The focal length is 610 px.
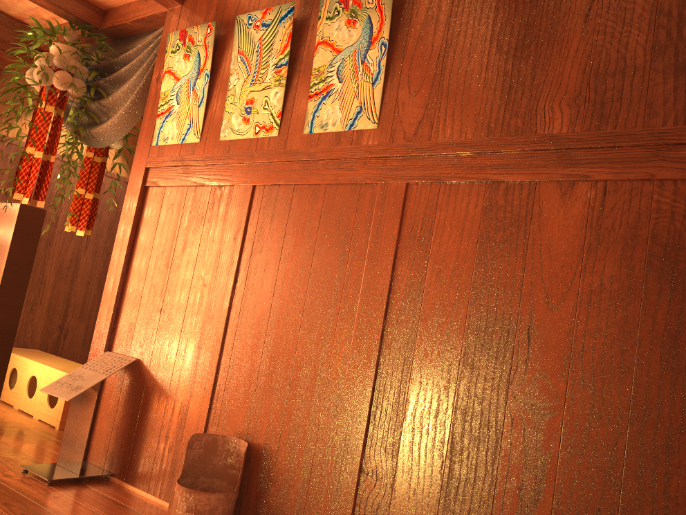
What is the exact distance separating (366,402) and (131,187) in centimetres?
186

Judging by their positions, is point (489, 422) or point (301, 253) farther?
point (301, 253)

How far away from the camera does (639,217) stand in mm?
1693

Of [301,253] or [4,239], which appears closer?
[301,253]

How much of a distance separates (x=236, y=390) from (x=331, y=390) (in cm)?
49

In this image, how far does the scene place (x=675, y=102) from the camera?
5.48 ft

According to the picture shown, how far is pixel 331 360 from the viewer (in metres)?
2.27

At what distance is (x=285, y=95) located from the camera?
269 centimetres

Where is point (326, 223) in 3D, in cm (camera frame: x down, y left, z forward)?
(-13, 6, 242)

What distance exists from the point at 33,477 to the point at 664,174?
9.12 feet

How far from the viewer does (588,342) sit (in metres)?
1.71

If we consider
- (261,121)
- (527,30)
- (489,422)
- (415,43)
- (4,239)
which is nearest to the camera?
(489,422)

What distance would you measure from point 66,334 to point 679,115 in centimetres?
520

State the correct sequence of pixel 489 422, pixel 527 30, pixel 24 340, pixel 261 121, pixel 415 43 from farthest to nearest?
pixel 24 340 > pixel 261 121 > pixel 415 43 > pixel 527 30 > pixel 489 422

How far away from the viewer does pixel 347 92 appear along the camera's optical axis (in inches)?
96.4

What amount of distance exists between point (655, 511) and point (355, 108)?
1704 millimetres

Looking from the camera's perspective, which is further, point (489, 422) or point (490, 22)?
point (490, 22)

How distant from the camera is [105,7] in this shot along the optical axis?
3.83m

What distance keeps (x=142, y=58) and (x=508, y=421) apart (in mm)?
2920

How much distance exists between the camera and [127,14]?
12.1 feet

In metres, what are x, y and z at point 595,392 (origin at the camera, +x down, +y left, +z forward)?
(0.38, -0.71, 1.67)

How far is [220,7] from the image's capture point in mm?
3122

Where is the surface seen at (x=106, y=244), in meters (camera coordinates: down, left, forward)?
(-0.12, 2.14, 5.74)
